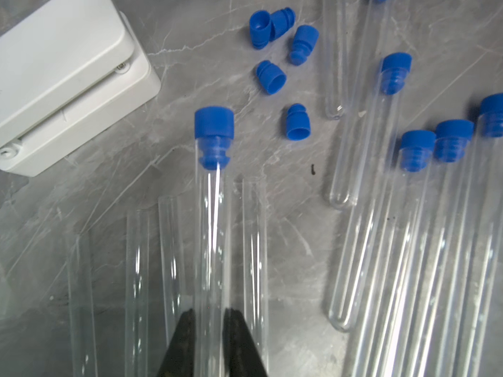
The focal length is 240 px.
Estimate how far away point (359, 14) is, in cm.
17.2
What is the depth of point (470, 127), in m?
0.134
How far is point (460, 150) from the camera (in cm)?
13.6
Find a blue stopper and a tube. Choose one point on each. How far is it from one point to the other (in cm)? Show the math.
Blue stopper: at (500, 107), depth ≈ 13.3 cm
Tube: at (360, 237), depth ≈ 14.7 cm
Difference across the image ≈ 9.9 cm
Depth difference = 14.7 - 13.3 = 1.4 cm
Total distance = √(difference across the image² + depth difference²) = √(9.9² + 1.4²) = 10.0 cm
